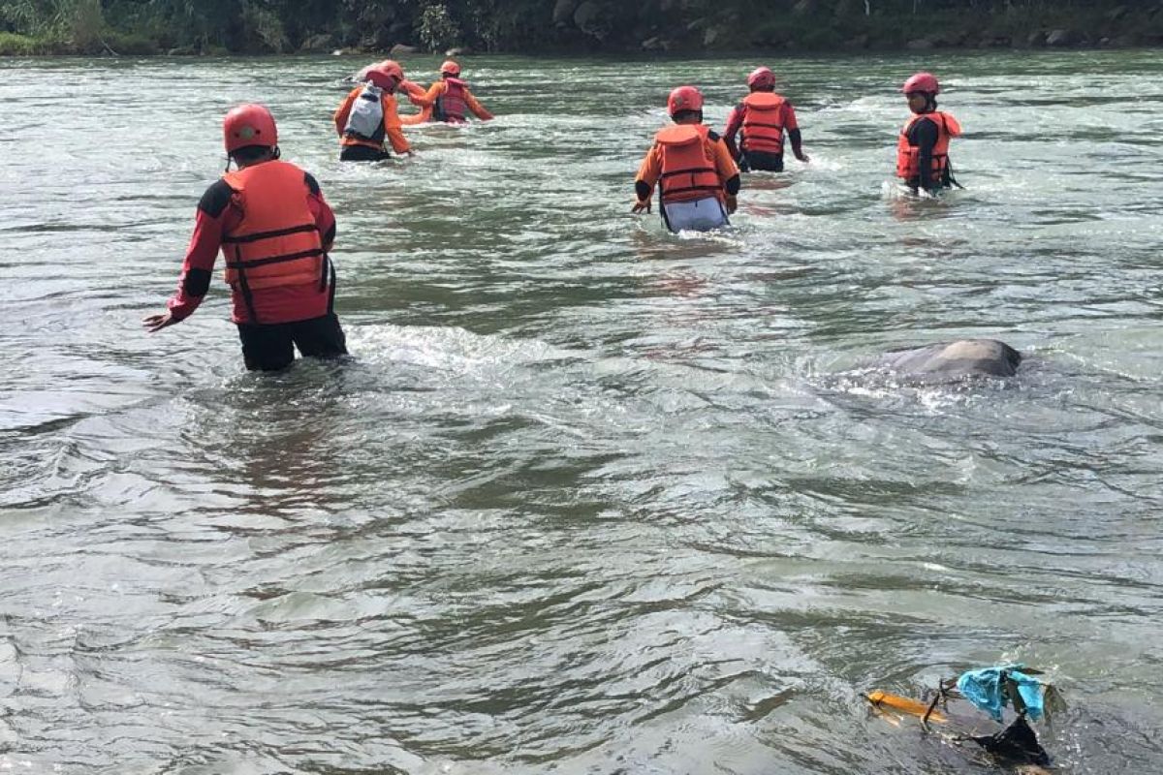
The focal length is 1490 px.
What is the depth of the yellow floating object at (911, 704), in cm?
432.0
